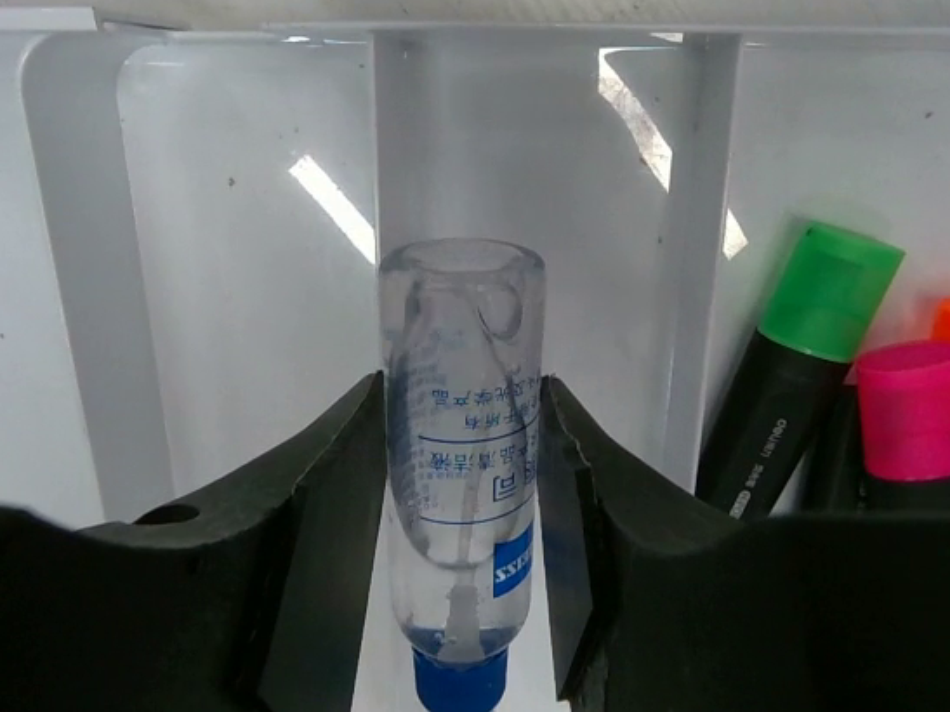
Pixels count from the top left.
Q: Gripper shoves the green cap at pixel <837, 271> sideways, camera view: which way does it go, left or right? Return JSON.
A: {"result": "right"}
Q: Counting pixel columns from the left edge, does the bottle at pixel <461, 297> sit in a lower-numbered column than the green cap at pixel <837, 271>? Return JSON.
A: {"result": "yes"}
